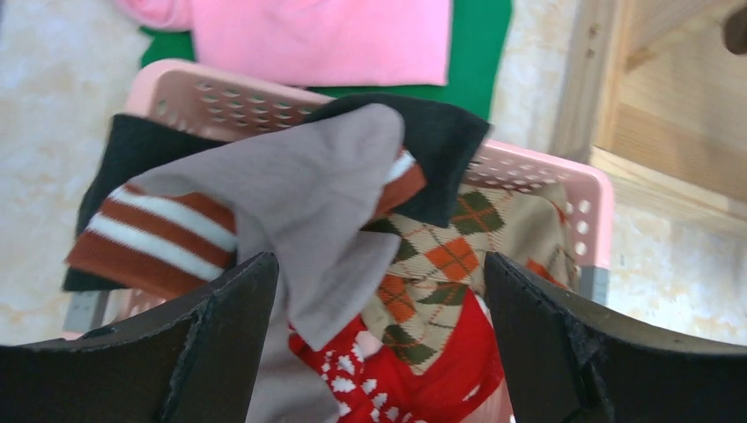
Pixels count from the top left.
Identify whether the pink basket at <218, 105> is left or right of the gripper in the image. Reply in plain English.
That's left.

Would the gripper still be short of the pink basket at <218, 105> after advancing 20 cm in the direction it points? Yes or no?
No

